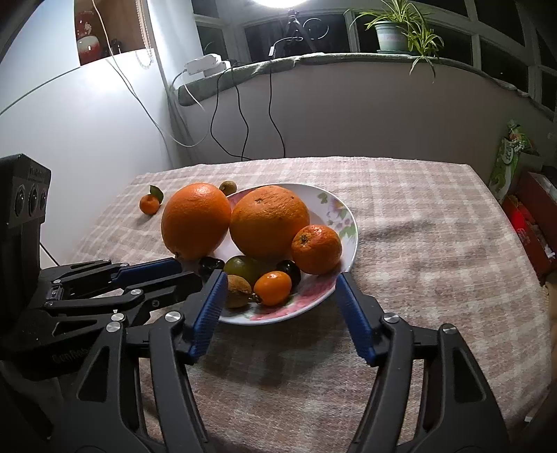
**Question:** Of the surface at (430, 207) and the surface at (347, 379), which is a longer way from the camera?
**Answer:** surface at (430, 207)

**Question:** In this picture, how far from the camera is the surface at (253, 265) (inches)? Roughly is fine. Just the number.
**Answer:** 7

**Question:** What's the depth to the surface at (448, 122) (inches)? Roughly is fine. Just the number.
**Answer:** 18

**Question:** How far back from the lens is the surface at (374, 291) (inches)? Roughly is fine. Just the number.
**Answer:** 7

